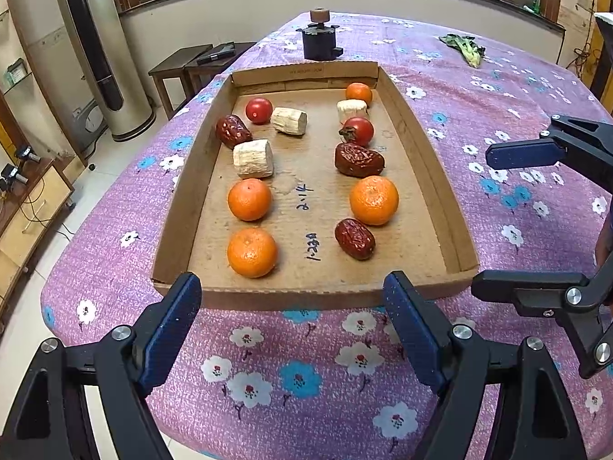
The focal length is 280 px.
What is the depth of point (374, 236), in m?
0.202
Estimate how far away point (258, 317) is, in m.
0.171
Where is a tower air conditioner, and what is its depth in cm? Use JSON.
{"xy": [87, 29], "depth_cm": 111.1}
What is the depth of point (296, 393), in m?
0.132
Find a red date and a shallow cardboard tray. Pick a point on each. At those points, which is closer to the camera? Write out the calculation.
Red date: pixel (234, 132), depth: about 27.2 cm
Shallow cardboard tray: pixel (437, 184), depth: about 20.3 cm
Depths: 20.3 < 27.2
Answer: shallow cardboard tray
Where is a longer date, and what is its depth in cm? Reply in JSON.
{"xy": [359, 160], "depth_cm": 22.8}
